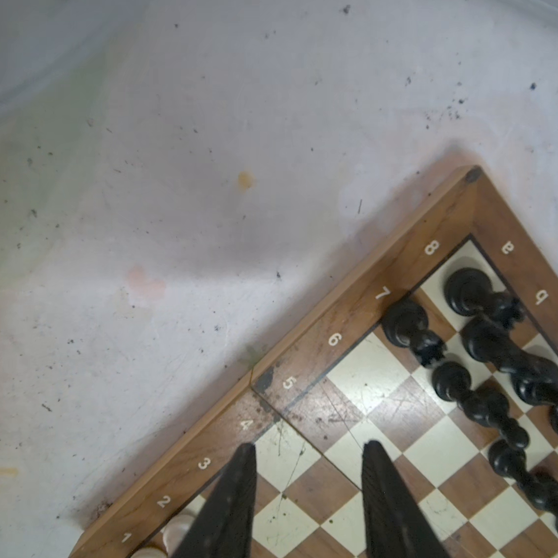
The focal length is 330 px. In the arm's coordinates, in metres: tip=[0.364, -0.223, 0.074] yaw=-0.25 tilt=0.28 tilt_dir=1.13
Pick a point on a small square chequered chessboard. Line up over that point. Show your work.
Small square chequered chessboard: at (310, 362)
Where the gripper would land: (303, 384)
Error right in the picture ≈ 0.003 m
Error up in the picture ≈ 0.009 m
Picture right, in the arm's axes = (cos(yaw), sin(yaw)) = (cos(-0.25), sin(-0.25)) = (0.969, -0.247)
Picture up, in the arm's axes = (-sin(yaw), cos(yaw)) = (0.247, 0.969)
Move = error right · picture right + error up · picture up = 0.003 · (0.969, -0.247) + 0.009 · (0.247, 0.969) = (0.005, 0.008) m
Goal = tip + move = (0.364, -0.223) + (0.005, 0.008) = (0.369, -0.215) m
Distance to move = √(0.005² + 0.008²) = 0.009 m
Already lined up (within 0.02 m)? 0.009 < 0.02, so yes
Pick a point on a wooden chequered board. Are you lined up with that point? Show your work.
Wooden chequered board: at (333, 339)
Where the gripper would land: (303, 384)
Error right in the picture ≈ 0.012 m
Error up in the picture ≈ 0.018 m
Picture right, in the arm's axes = (cos(yaw), sin(yaw)) = (cos(-0.25), sin(-0.25)) = (0.969, -0.247)
Picture up, in the arm's axes = (-sin(yaw), cos(yaw)) = (0.247, 0.969)
Move = error right · picture right + error up · picture up = 0.012 · (0.969, -0.247) + 0.018 · (0.247, 0.969) = (0.016, 0.014) m
Goal = tip + move = (0.364, -0.223) + (0.016, 0.014) = (0.380, -0.209) m
Distance to move = √(0.016² + 0.014²) = 0.021 m
Lined up (within 0.02 m)? 0.021 ≥ 0.02, so no
